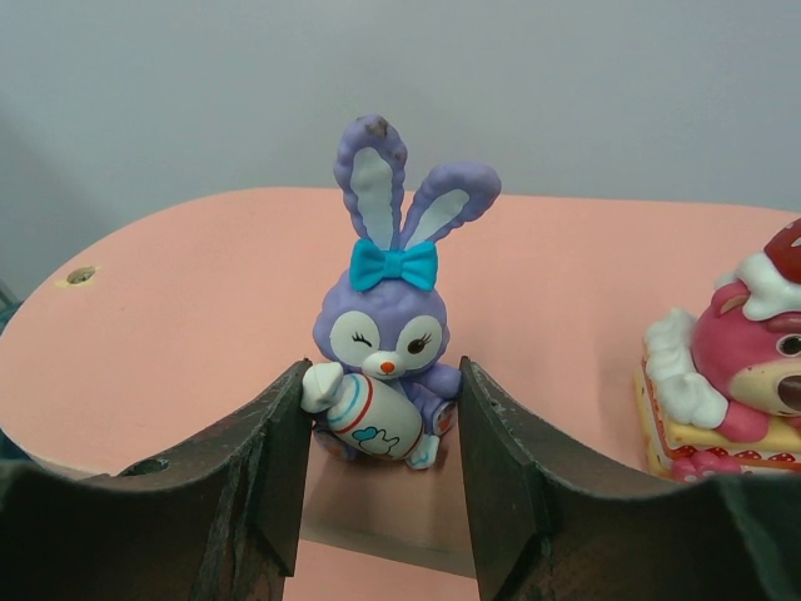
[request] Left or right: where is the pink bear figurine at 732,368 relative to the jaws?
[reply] right
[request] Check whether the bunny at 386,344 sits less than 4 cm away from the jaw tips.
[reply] yep
